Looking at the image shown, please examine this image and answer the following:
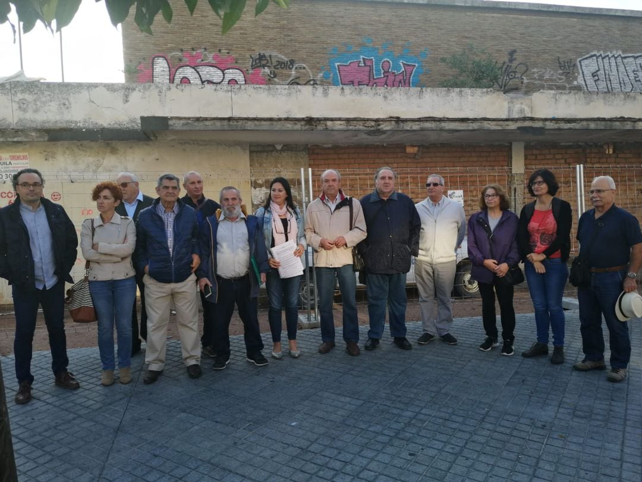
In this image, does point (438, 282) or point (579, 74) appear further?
point (579, 74)

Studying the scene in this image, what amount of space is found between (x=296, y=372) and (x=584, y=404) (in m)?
2.52

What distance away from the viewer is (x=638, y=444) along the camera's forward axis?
3166 millimetres

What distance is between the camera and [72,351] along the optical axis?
5781mm

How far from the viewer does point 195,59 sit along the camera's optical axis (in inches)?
618

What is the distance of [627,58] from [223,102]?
682 inches

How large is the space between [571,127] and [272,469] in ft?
31.9

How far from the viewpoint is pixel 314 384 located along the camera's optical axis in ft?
14.5

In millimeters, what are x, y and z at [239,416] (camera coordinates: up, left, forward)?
(-1387, 645, 3771)

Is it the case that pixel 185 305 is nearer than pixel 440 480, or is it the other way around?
pixel 440 480

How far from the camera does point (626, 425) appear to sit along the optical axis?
3.45 meters

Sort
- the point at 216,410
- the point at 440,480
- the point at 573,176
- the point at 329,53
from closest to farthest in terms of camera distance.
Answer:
1. the point at 440,480
2. the point at 216,410
3. the point at 573,176
4. the point at 329,53

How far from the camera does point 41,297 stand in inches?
172

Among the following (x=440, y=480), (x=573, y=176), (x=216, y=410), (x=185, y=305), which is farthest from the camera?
(x=573, y=176)

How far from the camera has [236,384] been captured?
4473 mm

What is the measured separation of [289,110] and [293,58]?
299 inches

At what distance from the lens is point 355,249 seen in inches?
213

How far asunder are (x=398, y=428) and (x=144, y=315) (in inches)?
124

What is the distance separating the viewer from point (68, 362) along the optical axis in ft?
16.3

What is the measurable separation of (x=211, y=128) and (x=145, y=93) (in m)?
1.75

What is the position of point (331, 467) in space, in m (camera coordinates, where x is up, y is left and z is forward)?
(-1.43, -0.07, 3.01)

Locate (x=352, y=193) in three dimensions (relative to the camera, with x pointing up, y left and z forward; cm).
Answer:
(99, -67, 1000)

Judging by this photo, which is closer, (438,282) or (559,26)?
(438,282)
